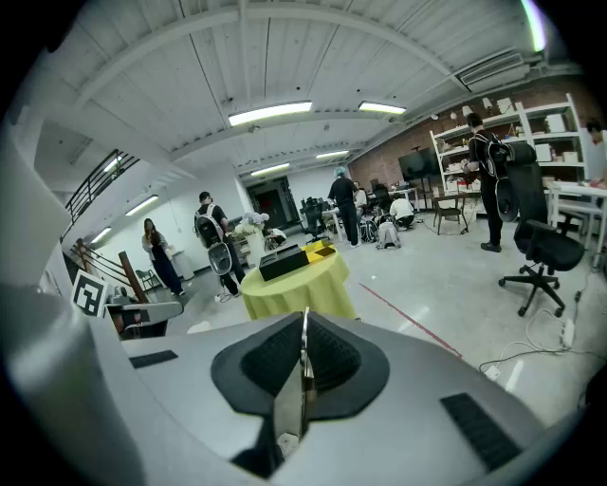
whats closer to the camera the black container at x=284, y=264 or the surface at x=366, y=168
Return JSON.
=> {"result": "black container at x=284, y=264"}
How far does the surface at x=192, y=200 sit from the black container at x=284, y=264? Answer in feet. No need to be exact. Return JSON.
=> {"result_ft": 13}
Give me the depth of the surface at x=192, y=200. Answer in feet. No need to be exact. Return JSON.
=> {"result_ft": 10}
